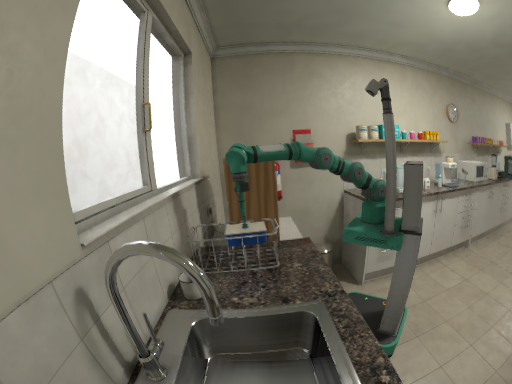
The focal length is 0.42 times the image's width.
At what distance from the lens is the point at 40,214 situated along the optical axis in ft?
0.725

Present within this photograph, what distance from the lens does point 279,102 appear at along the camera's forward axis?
2.123m

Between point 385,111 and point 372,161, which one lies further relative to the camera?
point 372,161

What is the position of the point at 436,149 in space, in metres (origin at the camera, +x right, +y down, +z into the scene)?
(2.527, -0.595, 2.238)

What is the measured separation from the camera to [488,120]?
2150mm

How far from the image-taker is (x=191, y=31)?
1.202 metres

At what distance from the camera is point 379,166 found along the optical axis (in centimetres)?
226.0

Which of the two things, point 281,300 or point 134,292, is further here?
point 281,300

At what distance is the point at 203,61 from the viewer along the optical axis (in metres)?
1.639

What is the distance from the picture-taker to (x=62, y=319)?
21.1 cm

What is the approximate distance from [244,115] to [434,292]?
267.6 cm

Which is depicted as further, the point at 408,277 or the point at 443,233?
the point at 443,233

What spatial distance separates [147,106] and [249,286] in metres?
0.816

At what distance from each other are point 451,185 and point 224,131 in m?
2.709

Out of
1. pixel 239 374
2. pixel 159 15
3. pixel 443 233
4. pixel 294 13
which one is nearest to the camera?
pixel 239 374

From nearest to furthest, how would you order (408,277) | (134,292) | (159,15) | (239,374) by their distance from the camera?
(134,292) → (239,374) → (159,15) → (408,277)

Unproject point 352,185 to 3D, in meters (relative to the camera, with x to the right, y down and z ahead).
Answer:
(1.100, -0.074, 2.292)

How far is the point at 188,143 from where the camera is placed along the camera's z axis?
1.353 metres

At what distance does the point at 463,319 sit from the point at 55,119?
2527 mm

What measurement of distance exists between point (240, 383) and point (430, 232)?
94.62 inches

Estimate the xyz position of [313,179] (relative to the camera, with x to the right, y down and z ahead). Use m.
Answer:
(0.622, -0.135, 2.274)

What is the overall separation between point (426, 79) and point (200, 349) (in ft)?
11.917

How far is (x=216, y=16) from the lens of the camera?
1357mm
